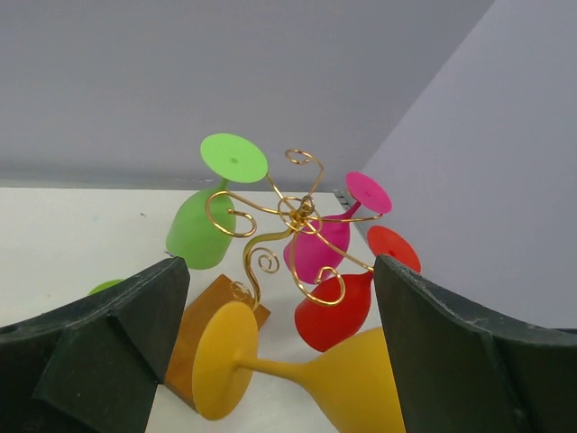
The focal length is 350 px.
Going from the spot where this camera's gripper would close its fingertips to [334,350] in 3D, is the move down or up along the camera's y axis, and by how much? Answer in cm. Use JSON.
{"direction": "down", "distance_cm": 5.9}

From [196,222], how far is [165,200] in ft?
1.241

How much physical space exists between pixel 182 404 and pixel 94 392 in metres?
0.504

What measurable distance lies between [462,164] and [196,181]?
2.099 feet

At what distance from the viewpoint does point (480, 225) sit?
31.90 inches

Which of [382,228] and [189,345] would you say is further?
[189,345]

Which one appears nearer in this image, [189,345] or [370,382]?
[370,382]

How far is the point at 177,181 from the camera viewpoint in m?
0.823

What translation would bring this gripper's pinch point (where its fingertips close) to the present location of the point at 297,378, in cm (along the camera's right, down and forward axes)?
(0.8, 7.8, 6.0)

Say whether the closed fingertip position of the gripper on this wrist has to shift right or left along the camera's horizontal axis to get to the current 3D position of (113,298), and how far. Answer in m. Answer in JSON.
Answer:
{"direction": "left", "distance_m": 0.043}

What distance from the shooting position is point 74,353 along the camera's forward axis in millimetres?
72

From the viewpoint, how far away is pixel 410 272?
0.383ft

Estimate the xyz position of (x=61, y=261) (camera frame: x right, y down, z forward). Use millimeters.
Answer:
(-379, 68, 573)

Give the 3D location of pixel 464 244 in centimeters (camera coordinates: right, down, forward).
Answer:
(41.1, 5.7, 83.8)

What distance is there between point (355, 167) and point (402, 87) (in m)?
0.272

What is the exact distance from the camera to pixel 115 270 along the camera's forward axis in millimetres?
605

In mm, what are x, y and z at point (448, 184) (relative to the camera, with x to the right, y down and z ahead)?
(387, -88, 870)

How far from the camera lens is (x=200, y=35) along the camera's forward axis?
0.586 m

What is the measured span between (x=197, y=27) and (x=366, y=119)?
0.493 m

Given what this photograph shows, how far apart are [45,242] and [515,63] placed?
97.7 cm

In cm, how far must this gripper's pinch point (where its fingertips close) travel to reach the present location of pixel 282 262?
65.2

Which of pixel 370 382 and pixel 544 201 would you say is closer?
pixel 370 382

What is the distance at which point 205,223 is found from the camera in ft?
1.377

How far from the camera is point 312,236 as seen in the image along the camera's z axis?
0.508 m

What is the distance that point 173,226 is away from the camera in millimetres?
448

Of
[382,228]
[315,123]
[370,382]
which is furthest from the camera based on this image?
[315,123]

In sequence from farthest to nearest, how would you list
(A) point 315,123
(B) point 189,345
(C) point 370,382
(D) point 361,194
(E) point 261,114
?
(A) point 315,123 → (E) point 261,114 → (B) point 189,345 → (D) point 361,194 → (C) point 370,382
